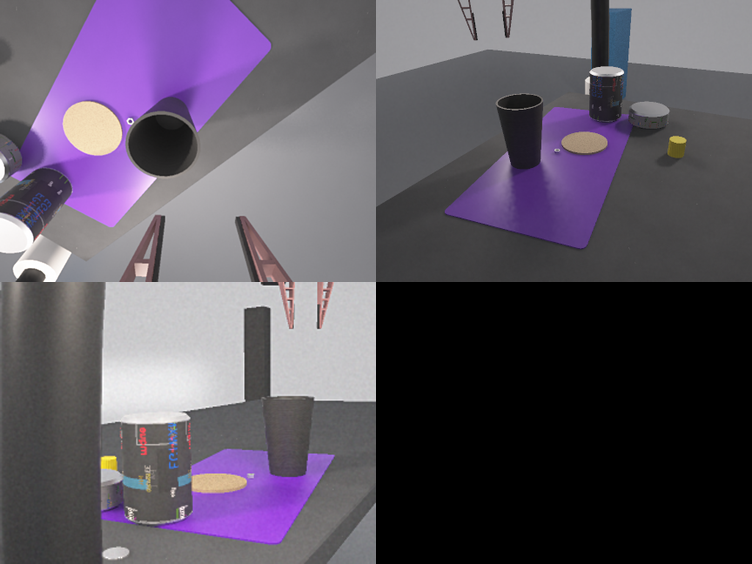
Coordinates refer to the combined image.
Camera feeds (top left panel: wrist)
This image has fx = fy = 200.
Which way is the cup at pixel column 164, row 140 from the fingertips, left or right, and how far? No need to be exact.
Left 4 centimetres
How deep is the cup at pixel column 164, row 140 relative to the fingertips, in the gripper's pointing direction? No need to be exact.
17 centimetres
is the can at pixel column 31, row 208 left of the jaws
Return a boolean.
True
